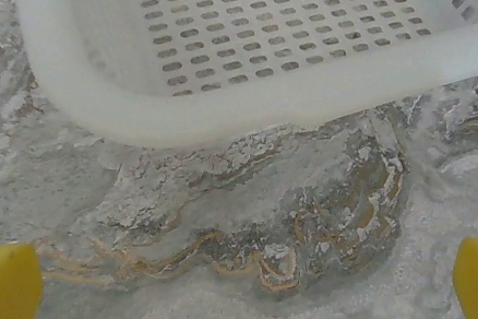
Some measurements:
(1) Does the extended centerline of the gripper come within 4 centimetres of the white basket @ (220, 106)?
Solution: Yes.
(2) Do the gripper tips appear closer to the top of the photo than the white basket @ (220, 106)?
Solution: No.
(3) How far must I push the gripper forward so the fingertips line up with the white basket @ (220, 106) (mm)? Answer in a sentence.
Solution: Looking down the gripper's axis, the fingertips are behind the white basket @ (220, 106) by 31 millimetres.
